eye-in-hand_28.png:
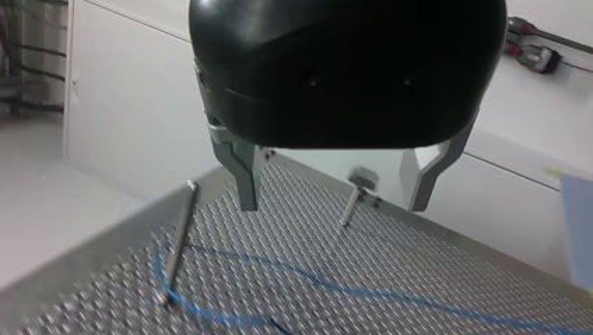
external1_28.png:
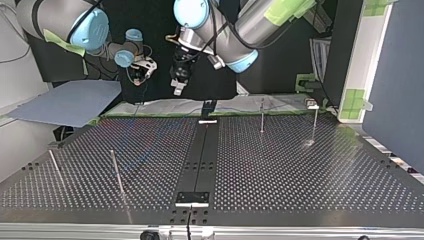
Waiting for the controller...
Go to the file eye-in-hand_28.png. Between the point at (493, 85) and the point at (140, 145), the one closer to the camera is the point at (493, 85).
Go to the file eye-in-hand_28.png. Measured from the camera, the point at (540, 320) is 0.6 metres away.
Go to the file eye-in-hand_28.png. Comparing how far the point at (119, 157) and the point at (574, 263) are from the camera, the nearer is the point at (574, 263).
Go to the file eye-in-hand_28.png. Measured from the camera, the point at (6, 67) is 1.9 metres away.
